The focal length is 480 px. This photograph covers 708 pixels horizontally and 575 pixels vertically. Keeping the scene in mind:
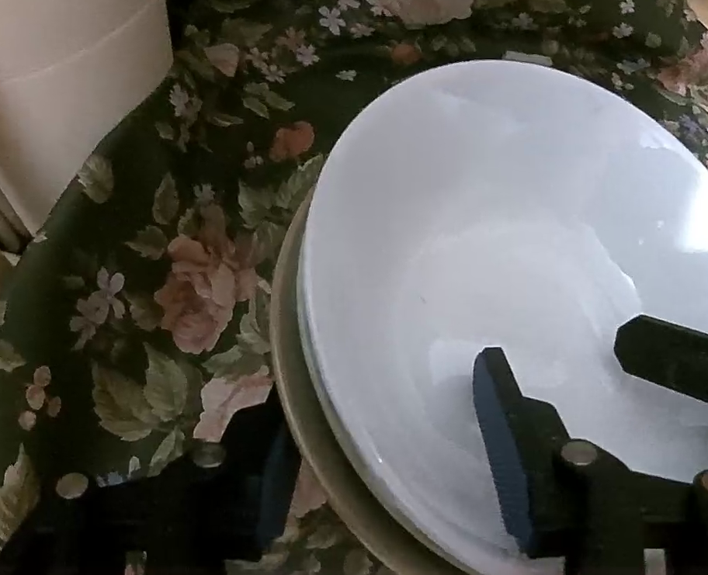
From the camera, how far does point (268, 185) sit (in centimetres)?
19.8

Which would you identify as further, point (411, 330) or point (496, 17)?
point (496, 17)

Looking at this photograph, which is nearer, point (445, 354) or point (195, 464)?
point (195, 464)

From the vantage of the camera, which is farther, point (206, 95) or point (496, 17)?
point (496, 17)

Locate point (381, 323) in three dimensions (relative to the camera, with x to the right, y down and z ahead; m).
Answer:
(0.007, 0.009, 0.120)

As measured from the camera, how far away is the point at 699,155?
9.36 inches

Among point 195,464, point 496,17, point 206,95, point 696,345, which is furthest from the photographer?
point 496,17

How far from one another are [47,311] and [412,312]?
103mm

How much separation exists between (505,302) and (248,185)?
0.391ft

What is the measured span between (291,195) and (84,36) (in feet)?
0.354

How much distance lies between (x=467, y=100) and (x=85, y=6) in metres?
0.110

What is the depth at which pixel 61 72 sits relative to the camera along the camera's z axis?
0.099 m

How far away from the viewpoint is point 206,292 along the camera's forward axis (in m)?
0.184

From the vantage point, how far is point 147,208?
147mm

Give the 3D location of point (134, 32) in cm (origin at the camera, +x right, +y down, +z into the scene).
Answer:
(-6.5, -7.1, 11.2)

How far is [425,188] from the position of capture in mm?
133

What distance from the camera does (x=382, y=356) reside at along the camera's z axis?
0.378ft

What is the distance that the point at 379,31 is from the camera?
0.227 meters

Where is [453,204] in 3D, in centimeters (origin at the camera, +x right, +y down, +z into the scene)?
(3.0, -2.5, 14.2)

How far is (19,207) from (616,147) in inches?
8.21

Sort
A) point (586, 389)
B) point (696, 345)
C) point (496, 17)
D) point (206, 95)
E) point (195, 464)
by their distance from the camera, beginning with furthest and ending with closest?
1. point (496, 17)
2. point (206, 95)
3. point (586, 389)
4. point (696, 345)
5. point (195, 464)

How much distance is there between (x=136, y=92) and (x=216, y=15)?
0.369 ft

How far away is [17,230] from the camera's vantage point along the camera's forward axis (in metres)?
0.164
